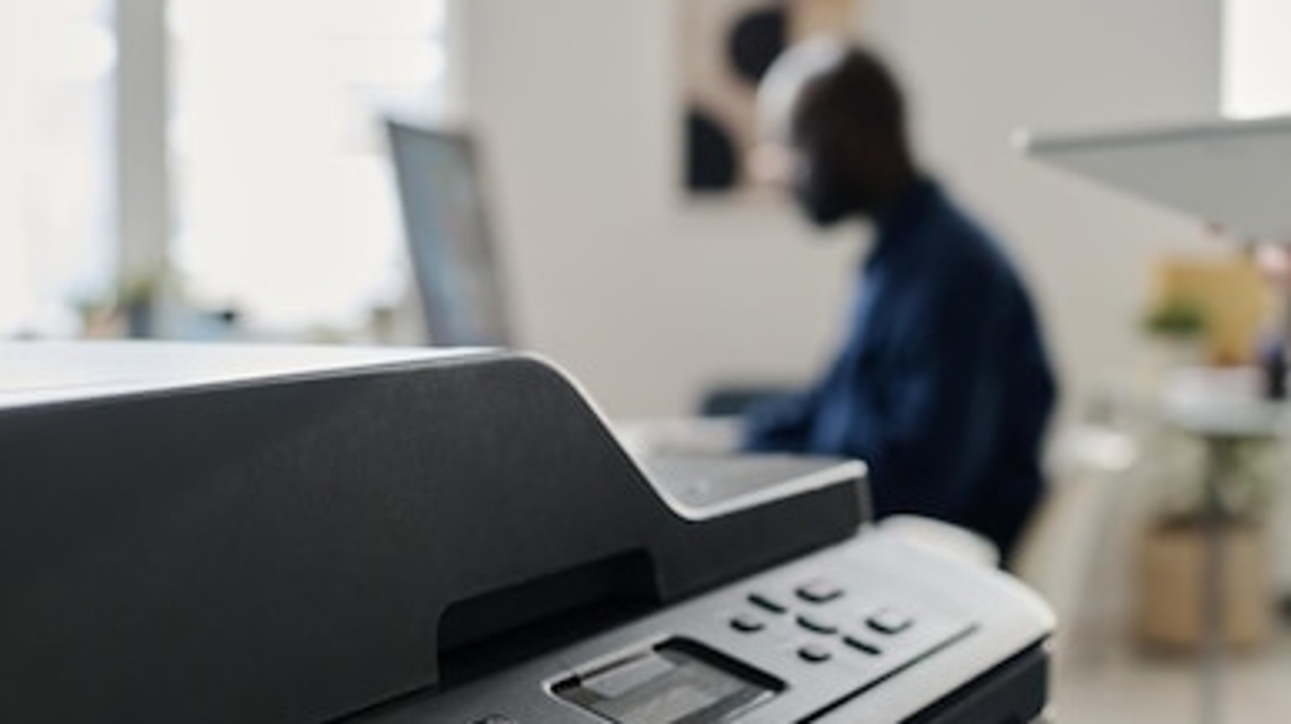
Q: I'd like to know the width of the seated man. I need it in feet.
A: The width of the seated man is 1.4ft.
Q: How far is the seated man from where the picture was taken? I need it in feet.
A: In this image, the depth of the seated man is roughly 12.5ft.
